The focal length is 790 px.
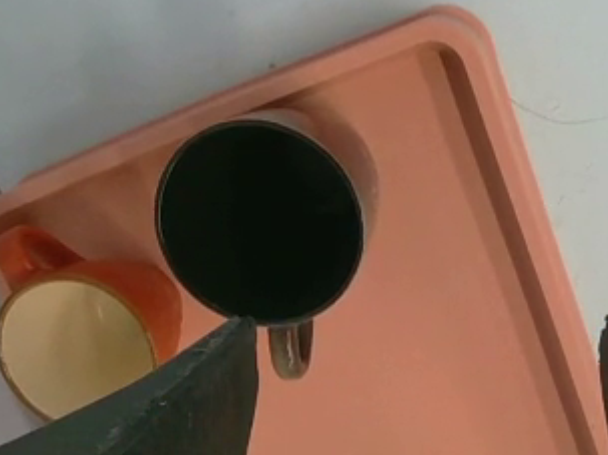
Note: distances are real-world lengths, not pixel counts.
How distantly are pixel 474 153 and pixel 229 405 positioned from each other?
0.672 feet

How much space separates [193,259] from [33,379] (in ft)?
0.35

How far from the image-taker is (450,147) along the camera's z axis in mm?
314

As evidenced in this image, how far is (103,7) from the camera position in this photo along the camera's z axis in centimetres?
35.0

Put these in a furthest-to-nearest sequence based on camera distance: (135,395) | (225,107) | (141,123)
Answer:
(141,123), (225,107), (135,395)

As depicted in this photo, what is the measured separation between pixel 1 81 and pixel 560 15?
9.59 inches

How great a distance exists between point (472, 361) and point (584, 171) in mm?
96

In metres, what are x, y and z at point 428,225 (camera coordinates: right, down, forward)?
(0.052, -0.001, 0.325)

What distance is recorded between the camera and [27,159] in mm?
378

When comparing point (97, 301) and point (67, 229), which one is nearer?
point (97, 301)

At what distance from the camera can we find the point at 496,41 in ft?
1.03

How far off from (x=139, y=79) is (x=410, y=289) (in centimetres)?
14.8

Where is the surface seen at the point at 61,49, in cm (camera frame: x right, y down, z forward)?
(-10.2, -7.7, 36.0)

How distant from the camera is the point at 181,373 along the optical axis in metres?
0.12

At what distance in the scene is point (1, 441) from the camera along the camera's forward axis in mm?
440

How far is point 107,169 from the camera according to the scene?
0.35 meters

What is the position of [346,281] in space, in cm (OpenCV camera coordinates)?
(1.4, 1.7, 25.0)

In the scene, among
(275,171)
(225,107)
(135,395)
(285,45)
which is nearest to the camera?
(135,395)

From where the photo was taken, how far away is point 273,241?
0.864ft

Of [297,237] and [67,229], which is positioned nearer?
[297,237]

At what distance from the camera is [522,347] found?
328 millimetres

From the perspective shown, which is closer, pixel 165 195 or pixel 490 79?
pixel 165 195

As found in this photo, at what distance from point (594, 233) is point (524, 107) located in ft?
0.21
